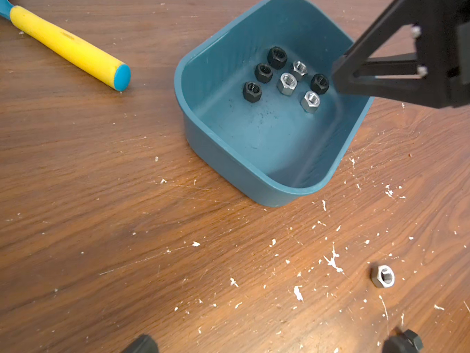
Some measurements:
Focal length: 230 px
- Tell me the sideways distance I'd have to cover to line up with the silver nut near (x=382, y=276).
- right by 14.1cm
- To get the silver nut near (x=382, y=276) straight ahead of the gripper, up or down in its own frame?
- down
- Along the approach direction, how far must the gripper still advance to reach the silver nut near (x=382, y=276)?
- 15.8cm
